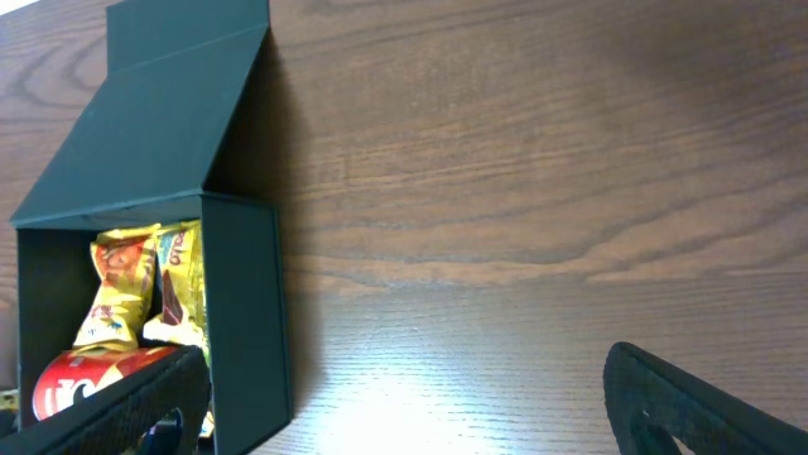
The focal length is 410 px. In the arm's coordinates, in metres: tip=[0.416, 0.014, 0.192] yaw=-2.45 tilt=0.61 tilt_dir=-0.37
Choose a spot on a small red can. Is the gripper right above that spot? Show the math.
Small red can: pixel (82, 372)
Going straight down, the gripper lands at: (494, 301)
Offset right in the picture ~ -0.308 m
Offset up in the picture ~ -0.062 m
Picture right, in the arm's axes = (cos(yaw), sin(yaw)) = (cos(-2.45), sin(-2.45)) = (-0.770, -0.638)
Picture up, in the arm's axes = (-sin(yaw), cos(yaw)) = (0.638, -0.770)
Move = offset right * picture right + offset up * picture up = -0.308 * (-0.770, -0.638) + (-0.062) * (0.638, -0.770) = (0.198, 0.244) m
Goal = tip + move = (0.416, 0.014) + (0.198, 0.244) = (0.614, 0.258) m
Length of the move = sqrt(0.198**2 + 0.244**2) = 0.314 m
Lined up (within 0.02 m)? 0.314 >= 0.02, so no
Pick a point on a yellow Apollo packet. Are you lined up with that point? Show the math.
Yellow Apollo packet: pixel (121, 248)
Going straight down, the gripper lands at: (494, 301)
Offset right in the picture ~ -0.323 m
Offset up in the picture ~ 0.036 m
Picture right, in the arm's axes = (cos(yaw), sin(yaw)) = (cos(-2.45), sin(-2.45)) = (-0.770, -0.638)
Picture up, in the arm's axes = (-sin(yaw), cos(yaw)) = (0.638, -0.770)
Move = offset right * picture right + offset up * picture up = -0.323 * (-0.770, -0.638) + 0.036 * (0.638, -0.770) = (0.272, 0.178) m
Goal = tip + move = (0.416, 0.014) + (0.272, 0.178) = (0.688, 0.192) m
Length of the move = sqrt(0.272**2 + 0.178**2) = 0.325 m
Lined up (within 0.02 m)? 0.325 >= 0.02, so no
